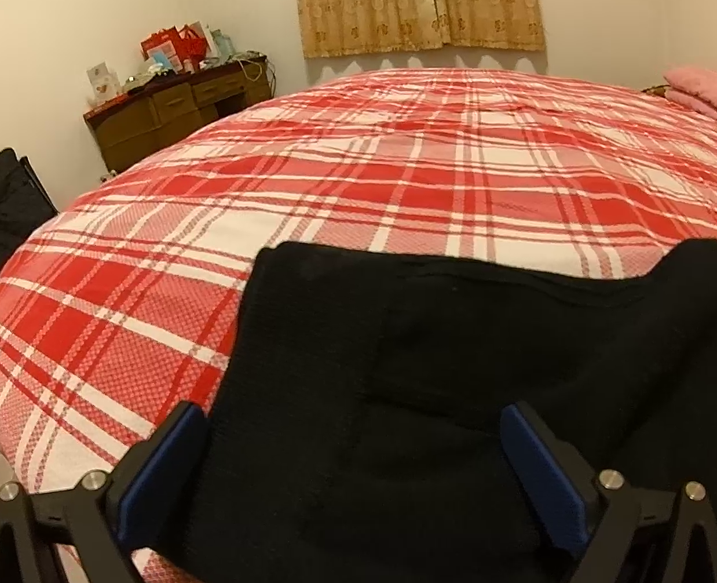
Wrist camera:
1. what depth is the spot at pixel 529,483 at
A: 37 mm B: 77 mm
B: 77 mm
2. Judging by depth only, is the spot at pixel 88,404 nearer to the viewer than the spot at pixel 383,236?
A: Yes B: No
A: Yes
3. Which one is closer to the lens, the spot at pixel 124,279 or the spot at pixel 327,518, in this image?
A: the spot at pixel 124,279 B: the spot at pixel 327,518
B: the spot at pixel 327,518
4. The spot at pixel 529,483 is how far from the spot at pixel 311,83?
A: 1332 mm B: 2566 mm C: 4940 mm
B: 2566 mm
